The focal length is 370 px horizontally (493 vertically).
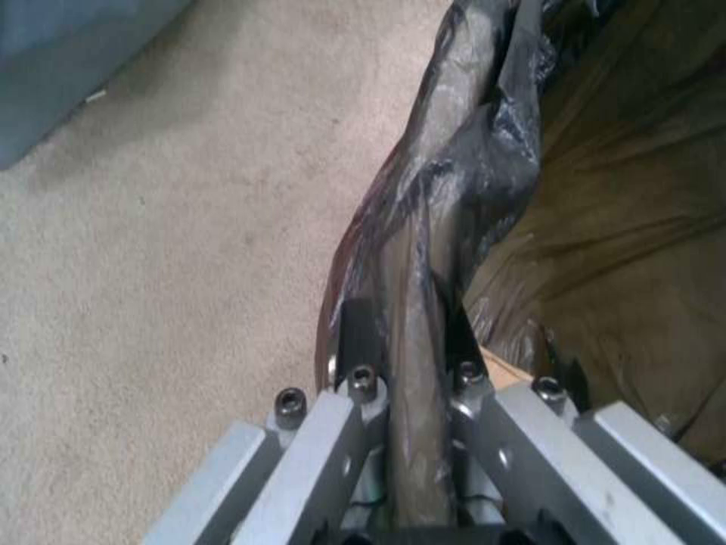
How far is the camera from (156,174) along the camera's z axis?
0.368 metres

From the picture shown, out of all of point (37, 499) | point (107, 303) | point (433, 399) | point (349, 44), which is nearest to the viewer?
point (433, 399)

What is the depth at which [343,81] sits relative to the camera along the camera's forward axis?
1.592 ft

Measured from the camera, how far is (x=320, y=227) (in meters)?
0.387

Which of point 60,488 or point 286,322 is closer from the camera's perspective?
point 60,488

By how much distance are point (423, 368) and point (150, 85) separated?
0.437m

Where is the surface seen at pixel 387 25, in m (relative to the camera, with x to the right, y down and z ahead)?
(0.039, -0.287, 0.557)

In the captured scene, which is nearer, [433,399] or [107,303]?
[433,399]

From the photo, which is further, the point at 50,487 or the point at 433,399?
the point at 50,487

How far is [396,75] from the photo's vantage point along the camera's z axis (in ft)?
1.688

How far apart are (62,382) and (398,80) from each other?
0.450 m

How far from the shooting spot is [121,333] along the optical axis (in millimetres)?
301

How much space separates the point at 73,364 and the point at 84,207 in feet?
0.381

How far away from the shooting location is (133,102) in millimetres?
395

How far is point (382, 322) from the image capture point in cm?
11.8

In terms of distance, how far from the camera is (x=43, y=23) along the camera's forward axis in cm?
25.2

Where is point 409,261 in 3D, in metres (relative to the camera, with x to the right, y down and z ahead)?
(0.014, -0.004, 0.112)

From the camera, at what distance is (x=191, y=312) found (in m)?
0.322

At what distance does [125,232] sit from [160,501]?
0.184 metres

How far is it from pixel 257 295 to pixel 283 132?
0.532 ft

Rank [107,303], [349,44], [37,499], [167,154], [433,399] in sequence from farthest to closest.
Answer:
[349,44] → [167,154] → [107,303] → [37,499] → [433,399]

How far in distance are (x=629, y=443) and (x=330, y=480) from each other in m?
0.064

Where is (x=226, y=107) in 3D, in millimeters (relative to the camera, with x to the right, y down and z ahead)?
(-156, -147, 422)
